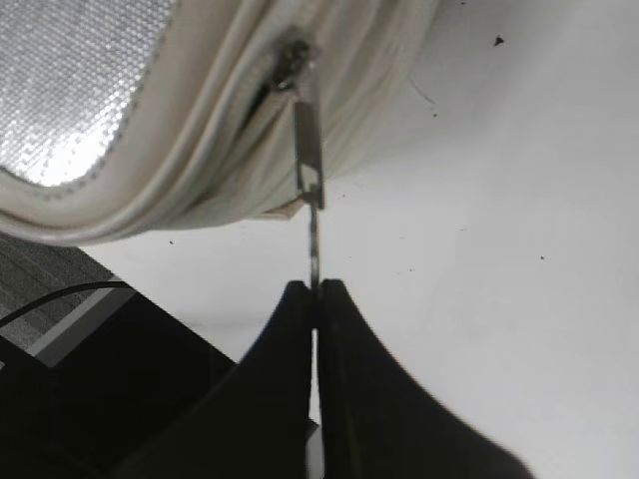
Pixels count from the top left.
How far away from the viewer does the bag at pixel (251, 111) sit? A rough figure will do.
Answer: ~99 mm
depth from camera for the spot at (419, 246)
A rough figure will do.
Answer: ~220 mm
The spot at (419, 246) to the bag at pixel (251, 111), how far? A rough figure will do.
Answer: ~139 mm
i need the depth for the spot at (443, 417)
A rough figure will do.
Answer: ~67 mm
which of the spot at (608, 28) and the spot at (93, 15) does the camera see from farther away
Answer: the spot at (608, 28)
